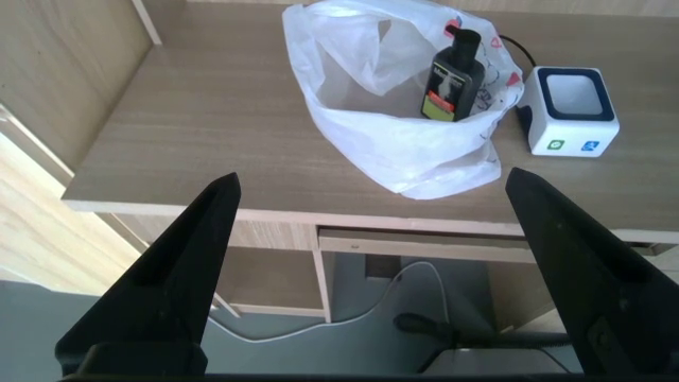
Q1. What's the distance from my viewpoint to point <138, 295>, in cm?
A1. Approximately 7.7 centimeters

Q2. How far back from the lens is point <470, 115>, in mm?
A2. Approximately 500 millimeters

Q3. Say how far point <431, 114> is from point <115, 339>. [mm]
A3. Approximately 478 millimeters

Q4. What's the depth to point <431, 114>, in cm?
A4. Approximately 48.9 centimeters

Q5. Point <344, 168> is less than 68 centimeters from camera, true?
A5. Yes

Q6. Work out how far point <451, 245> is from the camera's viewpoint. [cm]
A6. Approximately 49.4 centimeters

